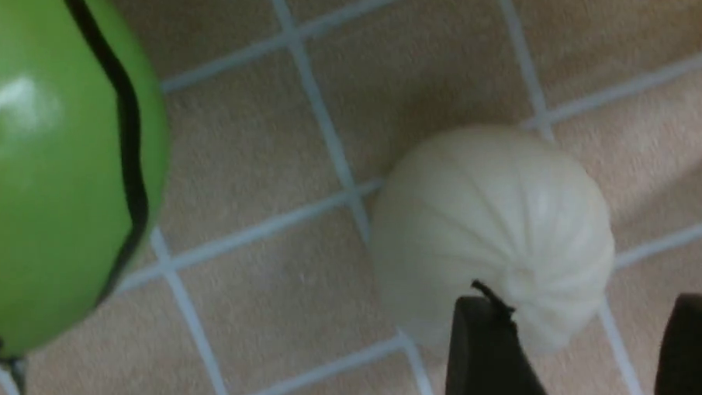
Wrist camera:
<question>Which sits in front relative to the camera, pixel (621, 348) or pixel (72, 252)?</question>
<answer>pixel (72, 252)</answer>
<question>Between pixel (540, 296) and pixel (142, 234), which is nearer the lens?</question>
<answer>pixel (142, 234)</answer>
<question>Pixel (465, 93) is how far from the camera in millimetres?</question>
<answer>166 millimetres</answer>
<question>How far away does pixel (397, 285) sit from the point where this was shot in millimetres?</question>
<answer>157 millimetres</answer>
<question>quick q: pixel (186, 185) under 110 millimetres from the cam? (Y/N)</question>
<answer>N</answer>
